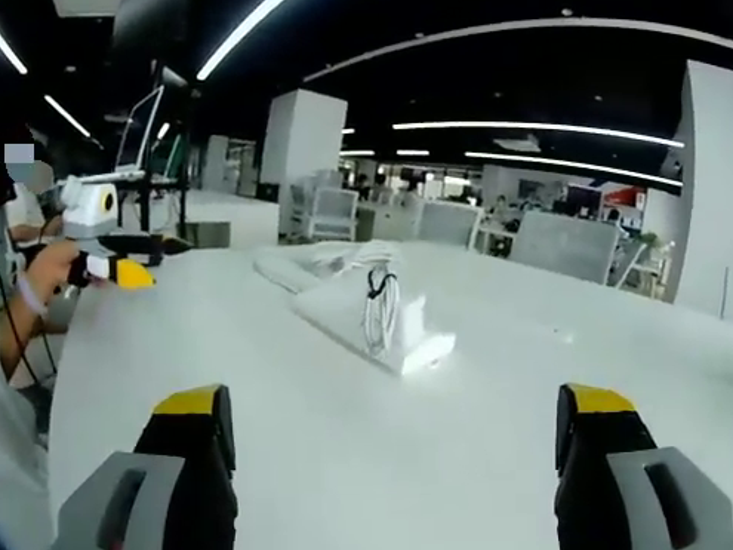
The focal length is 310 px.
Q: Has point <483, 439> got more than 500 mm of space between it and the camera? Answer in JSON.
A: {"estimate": false}
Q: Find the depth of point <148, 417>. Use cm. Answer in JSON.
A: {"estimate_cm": 17}
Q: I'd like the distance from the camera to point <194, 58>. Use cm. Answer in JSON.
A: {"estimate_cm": 319}
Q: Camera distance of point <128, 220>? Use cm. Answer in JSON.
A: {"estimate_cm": 144}
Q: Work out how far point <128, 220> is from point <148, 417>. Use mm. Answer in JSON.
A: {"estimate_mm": 1829}
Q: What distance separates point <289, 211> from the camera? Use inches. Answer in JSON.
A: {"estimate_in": 178}
